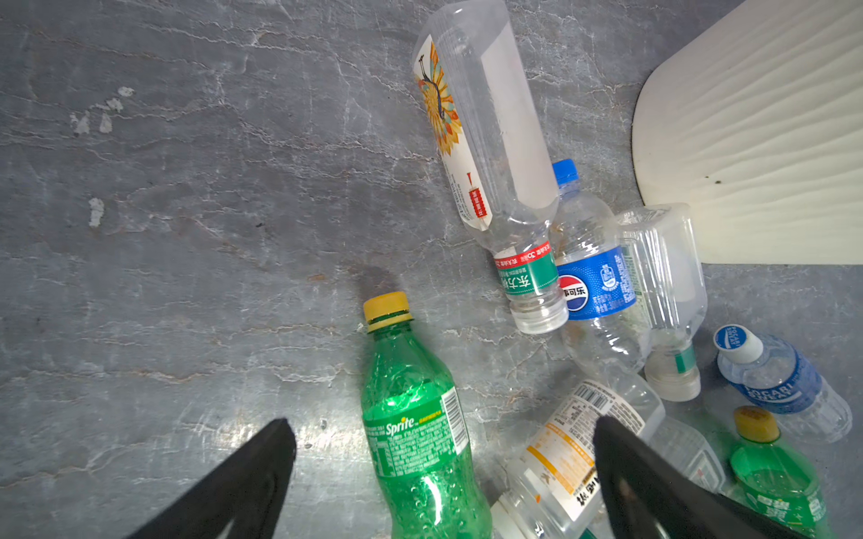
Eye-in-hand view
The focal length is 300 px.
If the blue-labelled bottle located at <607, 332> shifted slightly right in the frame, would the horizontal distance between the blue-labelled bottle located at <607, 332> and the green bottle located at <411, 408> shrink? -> No.
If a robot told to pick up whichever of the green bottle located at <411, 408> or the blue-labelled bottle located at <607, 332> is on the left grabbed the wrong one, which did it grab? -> The blue-labelled bottle.
